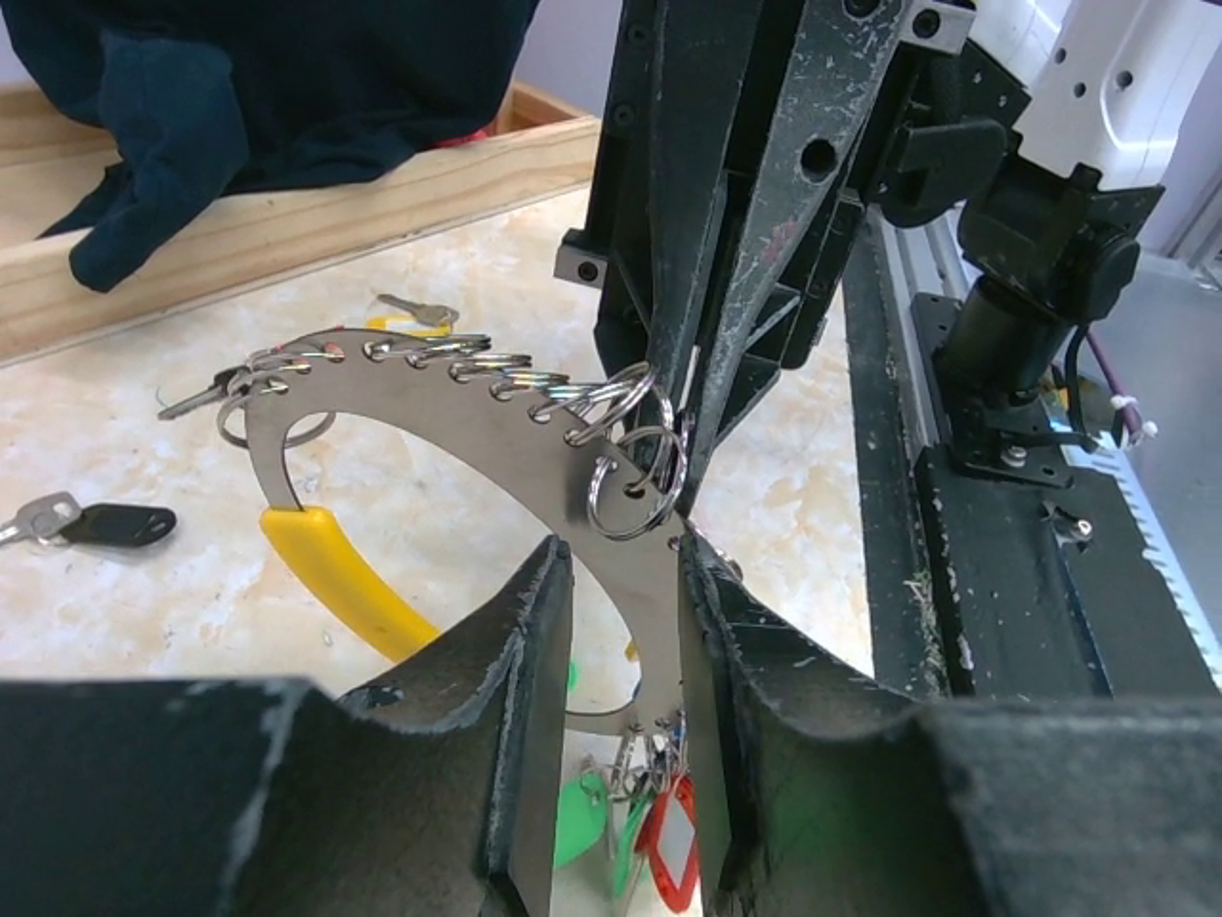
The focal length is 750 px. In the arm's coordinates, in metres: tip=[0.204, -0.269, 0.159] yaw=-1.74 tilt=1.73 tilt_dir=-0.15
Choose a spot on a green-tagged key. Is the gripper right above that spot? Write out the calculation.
Green-tagged key: at (583, 797)
Where the gripper would land: (584, 845)
Error right in the picture ~ -0.001 m
Error up in the picture ~ 0.016 m
Picture right, in the arm's axes = (cos(yaw), sin(yaw)) = (cos(-1.74), sin(-1.74)) = (-0.168, -0.986)
Picture up, in the arm's axes = (-sin(yaw), cos(yaw)) = (0.986, -0.168)
Move = error right * picture right + error up * picture up = -0.001 * (-0.168, -0.986) + 0.016 * (0.986, -0.168) = (0.016, -0.002) m
Target = tip + move = (0.204, -0.269) + (0.016, -0.002) = (0.220, -0.271) m
Distance to move = sqrt(0.016**2 + (-0.002)**2) = 0.016 m
Lined up (within 0.02 m)? 0.016 < 0.02, so yes
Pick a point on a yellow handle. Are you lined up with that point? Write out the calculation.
Yellow handle: at (308, 535)
Where the gripper would land: (584, 845)
Error right in the picture ~ -0.073 m
Error up in the picture ~ 0.020 m
Picture right, in the arm's axes = (cos(yaw), sin(yaw)) = (cos(-1.74), sin(-1.74)) = (-0.168, -0.986)
Picture up, in the arm's axes = (-sin(yaw), cos(yaw)) = (0.986, -0.168)
Move = error right * picture right + error up * picture up = -0.073 * (-0.168, -0.986) + 0.020 * (0.986, -0.168) = (0.032, 0.069) m
Target = tip + move = (0.204, -0.269) + (0.032, 0.069) = (0.236, -0.200) m
Distance to move = sqrt(0.032**2 + 0.069**2) = 0.076 m
Lined up (within 0.02 m)? 0.076 >= 0.02, so no
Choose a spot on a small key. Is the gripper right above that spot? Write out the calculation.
Small key: at (41, 520)
Where the gripper would land: (584, 845)
Error right in the picture ~ -0.232 m
Error up in the picture ~ 0.112 m
Picture right, in the arm's axes = (cos(yaw), sin(yaw)) = (cos(-1.74), sin(-1.74)) = (-0.168, -0.986)
Picture up, in the arm's axes = (-sin(yaw), cos(yaw)) = (0.986, -0.168)
Move = error right * picture right + error up * picture up = -0.232 * (-0.168, -0.986) + 0.112 * (0.986, -0.168) = (0.149, 0.210) m
Target = tip + move = (0.204, -0.269) + (0.149, 0.210) = (0.353, -0.059) m
Distance to move = sqrt(0.149**2 + 0.210**2) = 0.257 m
Lined up (within 0.02 m)? 0.257 >= 0.02, so no
